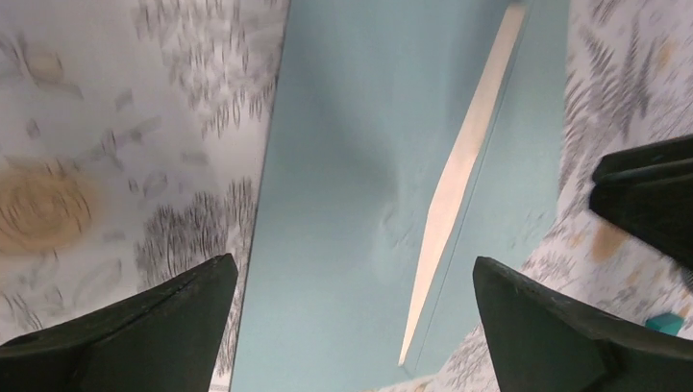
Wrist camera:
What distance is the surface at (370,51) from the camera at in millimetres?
157 millimeters
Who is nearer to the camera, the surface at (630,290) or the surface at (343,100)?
The surface at (343,100)
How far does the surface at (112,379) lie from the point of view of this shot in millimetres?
76 millimeters
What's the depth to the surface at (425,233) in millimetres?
204 millimeters
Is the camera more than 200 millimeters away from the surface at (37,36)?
No
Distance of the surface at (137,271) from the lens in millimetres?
146 millimeters
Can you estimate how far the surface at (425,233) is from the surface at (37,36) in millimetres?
164 millimeters
